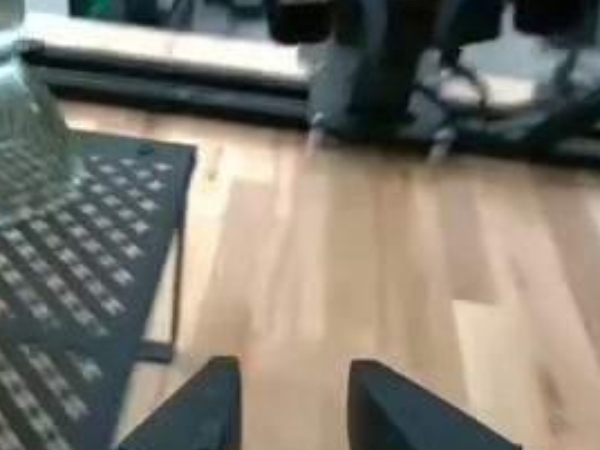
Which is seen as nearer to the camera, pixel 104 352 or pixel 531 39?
pixel 104 352

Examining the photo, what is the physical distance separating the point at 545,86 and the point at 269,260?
40.3 centimetres

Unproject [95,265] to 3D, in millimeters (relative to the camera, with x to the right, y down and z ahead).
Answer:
(-81, 16, 280)

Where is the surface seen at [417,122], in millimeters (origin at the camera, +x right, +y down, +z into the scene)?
(105, -93, 686)

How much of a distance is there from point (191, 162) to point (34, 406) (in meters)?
0.161

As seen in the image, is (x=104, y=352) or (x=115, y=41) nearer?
(x=104, y=352)

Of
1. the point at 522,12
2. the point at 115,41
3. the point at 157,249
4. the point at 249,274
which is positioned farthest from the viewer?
the point at 115,41

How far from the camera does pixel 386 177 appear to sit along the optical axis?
2.097 ft

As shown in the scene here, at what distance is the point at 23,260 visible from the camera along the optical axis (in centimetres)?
27.6

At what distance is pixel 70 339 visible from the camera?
246 millimetres

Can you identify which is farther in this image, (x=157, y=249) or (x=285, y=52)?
(x=285, y=52)

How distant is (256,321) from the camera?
471 millimetres

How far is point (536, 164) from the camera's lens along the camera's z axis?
69.3 cm

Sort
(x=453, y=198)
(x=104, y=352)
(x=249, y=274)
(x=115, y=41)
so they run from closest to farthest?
(x=104, y=352)
(x=249, y=274)
(x=453, y=198)
(x=115, y=41)

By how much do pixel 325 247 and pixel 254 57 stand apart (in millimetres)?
323

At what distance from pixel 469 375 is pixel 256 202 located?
0.219 meters

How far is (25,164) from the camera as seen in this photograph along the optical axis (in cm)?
29.5

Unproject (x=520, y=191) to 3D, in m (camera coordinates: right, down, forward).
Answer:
(0.188, -0.028, 0.651)

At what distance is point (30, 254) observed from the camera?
280 millimetres

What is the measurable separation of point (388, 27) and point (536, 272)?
220 millimetres

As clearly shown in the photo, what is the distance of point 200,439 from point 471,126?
2.114 ft

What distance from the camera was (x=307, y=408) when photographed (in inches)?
16.49

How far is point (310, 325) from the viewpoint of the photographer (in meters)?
0.475
